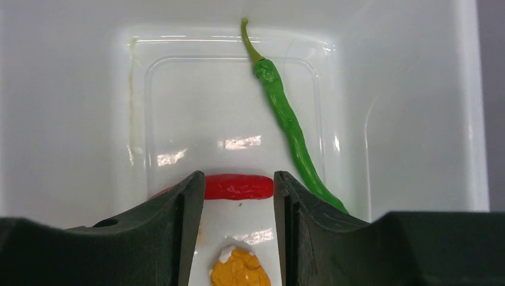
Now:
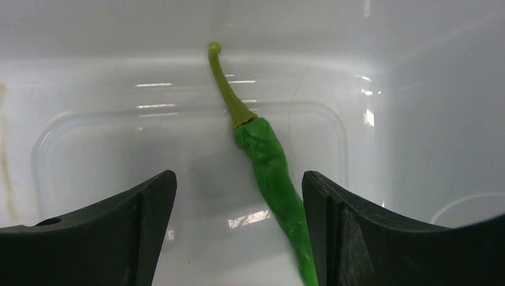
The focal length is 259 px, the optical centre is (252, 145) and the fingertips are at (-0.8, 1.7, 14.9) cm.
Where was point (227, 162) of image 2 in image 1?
[248, 86]
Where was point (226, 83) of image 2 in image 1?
[249, 41]
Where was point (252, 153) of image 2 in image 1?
[263, 76]
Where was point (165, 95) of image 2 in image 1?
[216, 47]
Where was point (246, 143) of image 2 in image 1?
[260, 71]
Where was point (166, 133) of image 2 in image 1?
[216, 67]
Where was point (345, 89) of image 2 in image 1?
[315, 52]
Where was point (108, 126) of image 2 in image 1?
[185, 63]
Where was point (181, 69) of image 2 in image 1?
[225, 33]
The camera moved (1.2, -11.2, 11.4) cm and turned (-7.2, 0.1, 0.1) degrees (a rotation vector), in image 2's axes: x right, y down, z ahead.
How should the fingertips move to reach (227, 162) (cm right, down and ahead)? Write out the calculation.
Same point in image 1: (248, 86)
Lens distortion: small
With the camera's turn undone = (248, 86) rotated by (7.2, -0.1, -0.1) degrees = (247, 51)
Shift in y = 51 − 162 = -111 px
Pixels from centre = 51 − 145 = -94 px
Depth = (focal length × move down − pixels from centre × move ahead) / shift = (259 × (-11.2) − (-94) × 11.4) / (-111) = (-2900.8 − (-1071.6)) / (-111) = -1829.2 / (-111) = 16.5 cm
Right of the camera = (x − centre x) × depth / focal length = (227 − 252) × 16.5 / 259 = -1.6 cm
Down from the camera = (y − centre y) × depth / focal length = (162 − 145) × 16.5 / 259 = 1.1 cm
From the fingertips = (right, down, depth) − fingertips = (-1.6, 1.1, 16.5) − (-0.8, 1.7, 14.9) = (-0.8, -0.6, 1.6) cm
Is that point where the fingertips would close? no
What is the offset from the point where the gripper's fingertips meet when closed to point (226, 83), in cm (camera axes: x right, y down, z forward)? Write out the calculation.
Same point in image 1: (249, 41)
Lens distortion: small
With the camera's turn undone = (249, 41) rotated by (7.2, -0.1, -0.1) degrees = (248, 1)
Shift in y = 1 − 83 = -82 px
Pixels from centre = 1 − 145 = -144 px
Depth = (focal length × move down − pixels from centre × move ahead) / shift = (259 × (-11.2) − (-144) × 11.4) / (-82) = (-2900.8 − (-1641.6)) / (-82) = -1259.2 / (-82) = 15.4 cm
Right of the camera = (x − centre x) × depth / focal length = (226 − 252) × 15.4 / 259 = -1.5 cm
Down from the camera = (y − centre y) × depth / focal length = (83 − 145) × 15.4 / 259 = -3.7 cm
From the fingertips = (right, down, depth) − fingertips = (-1.5, -3.7, 15.4) − (-0.8, 1.7, 14.9) = (-0.7, -5.4, 0.5) cm
Is that point where the fingertips would close? no
